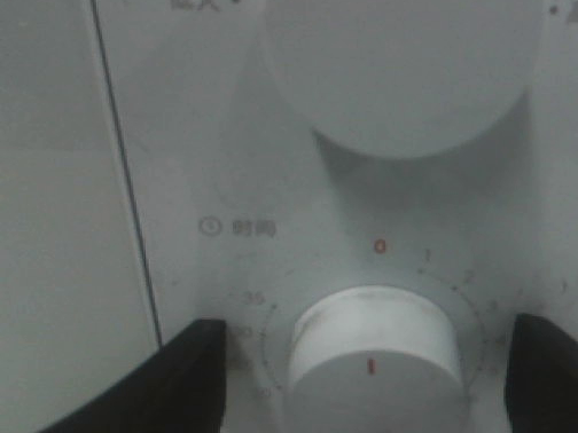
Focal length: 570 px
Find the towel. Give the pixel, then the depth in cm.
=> I can't find the towel in this picture.
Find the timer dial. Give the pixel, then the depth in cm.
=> (374, 374), 11 cm
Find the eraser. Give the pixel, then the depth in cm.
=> I can't answer that: there isn't an eraser in the photo.
